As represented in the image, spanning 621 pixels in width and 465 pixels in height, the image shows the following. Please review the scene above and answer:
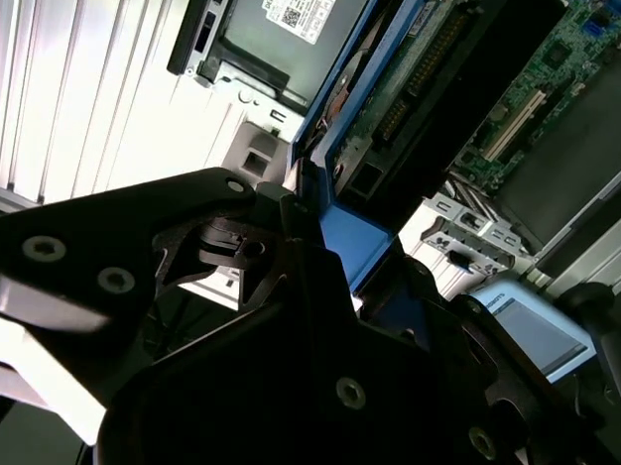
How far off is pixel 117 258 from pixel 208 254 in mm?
34

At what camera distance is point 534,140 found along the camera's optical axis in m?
0.437

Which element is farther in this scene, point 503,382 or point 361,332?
point 503,382

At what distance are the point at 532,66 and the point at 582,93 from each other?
0.063 meters

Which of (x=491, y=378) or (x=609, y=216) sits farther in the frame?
(x=609, y=216)

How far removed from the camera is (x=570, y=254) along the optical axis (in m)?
0.330

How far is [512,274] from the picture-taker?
0.544m

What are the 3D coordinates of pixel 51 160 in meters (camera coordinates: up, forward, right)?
(0.093, 0.496, -0.333)

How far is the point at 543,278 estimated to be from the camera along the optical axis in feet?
1.817

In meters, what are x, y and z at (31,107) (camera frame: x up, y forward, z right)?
(0.150, 0.462, -0.335)

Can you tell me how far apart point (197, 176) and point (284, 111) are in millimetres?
190

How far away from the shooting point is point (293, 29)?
0.872 feet

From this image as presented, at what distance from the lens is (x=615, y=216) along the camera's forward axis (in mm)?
310

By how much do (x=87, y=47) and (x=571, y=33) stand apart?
50.6 centimetres

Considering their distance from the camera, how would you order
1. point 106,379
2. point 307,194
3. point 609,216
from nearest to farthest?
point 106,379 < point 307,194 < point 609,216

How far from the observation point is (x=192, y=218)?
0.304ft

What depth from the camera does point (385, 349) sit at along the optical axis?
0.085 m

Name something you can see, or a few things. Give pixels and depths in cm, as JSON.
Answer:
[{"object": "blue rail", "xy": [355, 242], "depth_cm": 13.0}]
